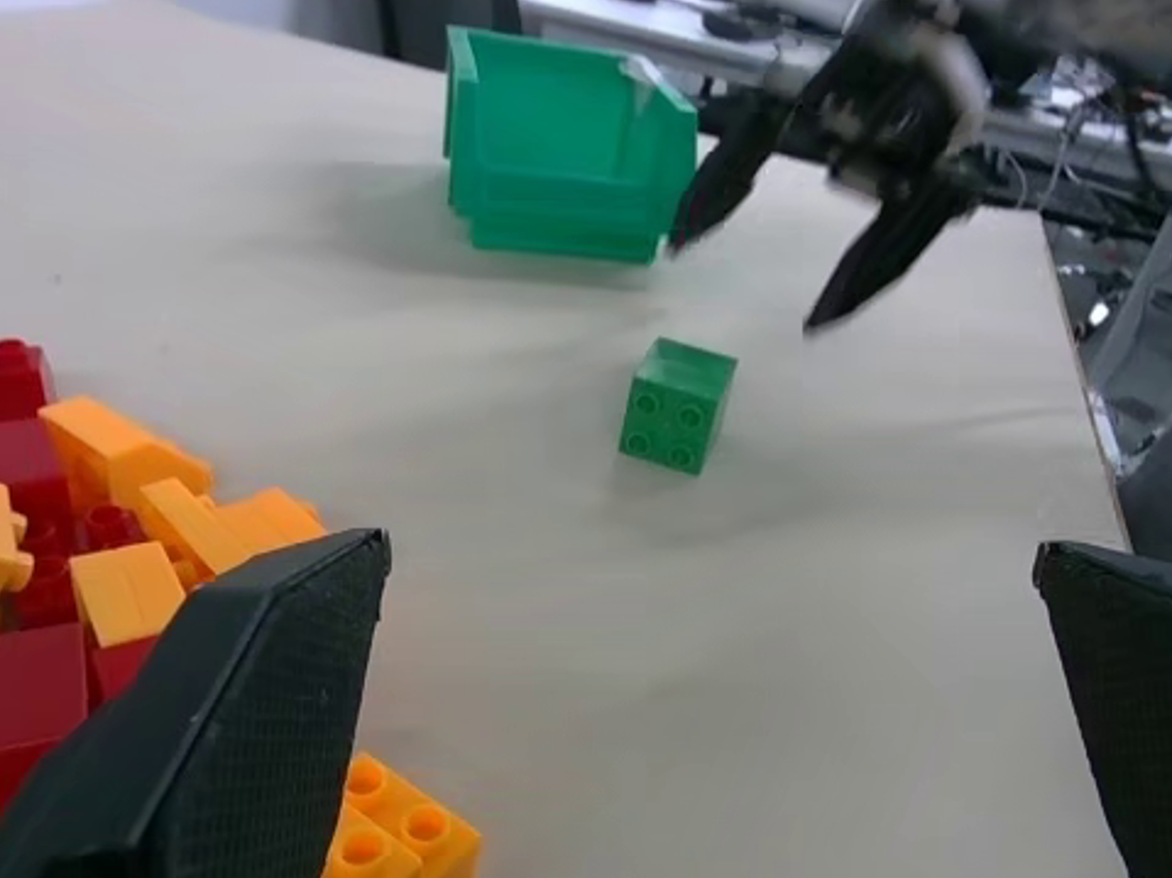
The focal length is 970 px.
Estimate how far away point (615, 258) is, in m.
0.460
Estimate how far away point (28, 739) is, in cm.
15.6
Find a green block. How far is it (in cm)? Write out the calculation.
Position in the image: (681, 382)
Endpoints: (629, 391), (720, 418)
Span in the image = √((720 − 629)² + (418 − 391)²) = 95 px
Physical span ≈ 3.0 cm
Distance from the camera = focal length × physical span / span in the image = 970 × 3.0 / 95 = 30.6 cm
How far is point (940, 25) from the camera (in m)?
0.323
